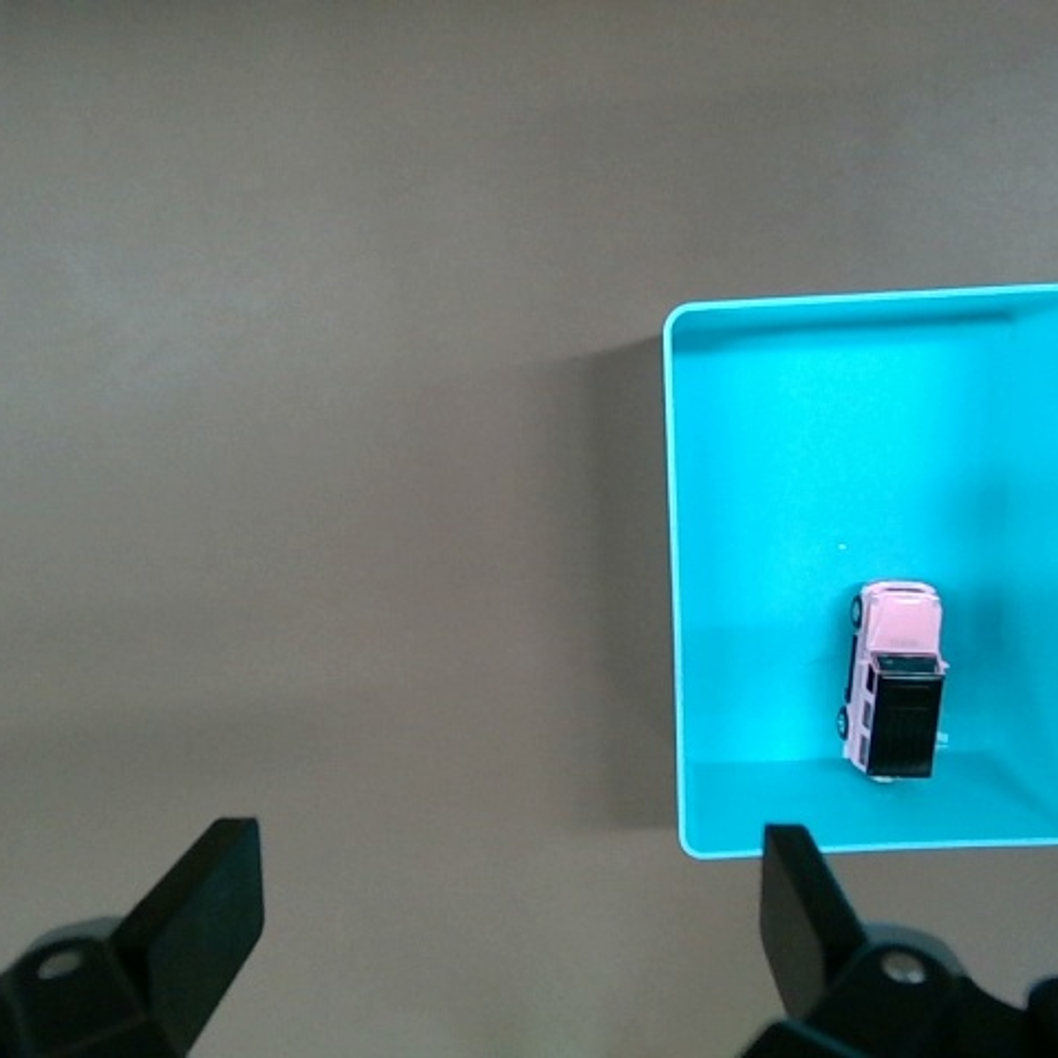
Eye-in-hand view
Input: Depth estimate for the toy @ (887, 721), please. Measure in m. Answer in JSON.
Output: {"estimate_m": 0.545}
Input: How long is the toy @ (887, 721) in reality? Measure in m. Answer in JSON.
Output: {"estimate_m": 0.130}
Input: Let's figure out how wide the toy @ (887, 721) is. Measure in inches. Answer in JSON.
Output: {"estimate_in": 2.2}
